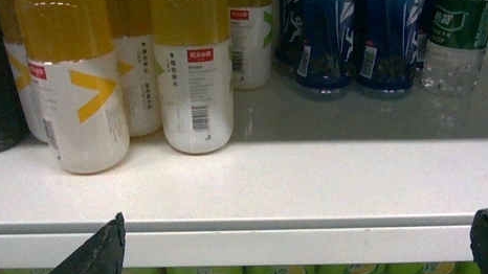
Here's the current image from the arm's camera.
In this image, how far are the gripper's fingertips from the bottle seen at <190, 3>, in inches?
10.4 in.
